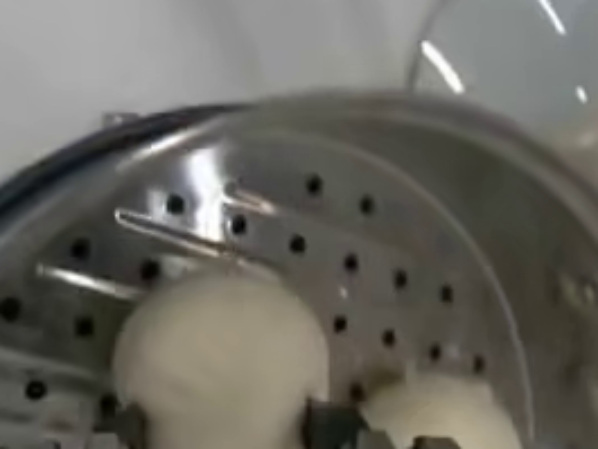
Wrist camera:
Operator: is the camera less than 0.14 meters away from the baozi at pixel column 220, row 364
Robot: no
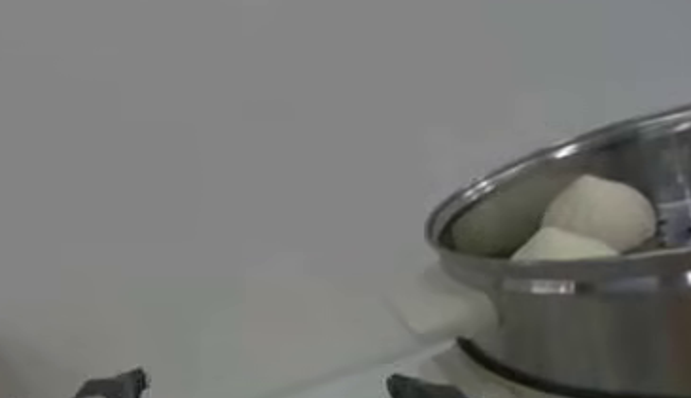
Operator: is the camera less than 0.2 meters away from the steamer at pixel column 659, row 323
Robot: no
